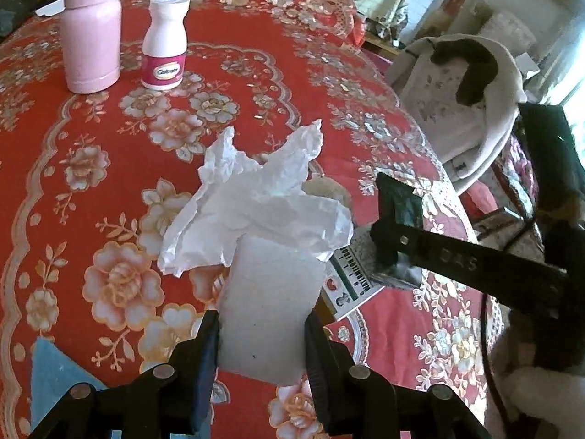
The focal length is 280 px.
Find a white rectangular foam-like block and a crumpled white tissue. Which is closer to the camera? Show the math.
White rectangular foam-like block: pixel (269, 306), depth ≈ 11.1 cm
Crumpled white tissue: pixel (260, 210), depth ≈ 17.5 cm
Compare the depths: 11.1 < 17.5
Answer: white rectangular foam-like block
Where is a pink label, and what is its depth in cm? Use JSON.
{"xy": [163, 69], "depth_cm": 24.4}
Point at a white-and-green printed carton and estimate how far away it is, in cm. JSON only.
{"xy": [352, 274], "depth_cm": 19.5}
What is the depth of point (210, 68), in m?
0.315
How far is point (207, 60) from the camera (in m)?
0.323
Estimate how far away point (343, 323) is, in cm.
20.8
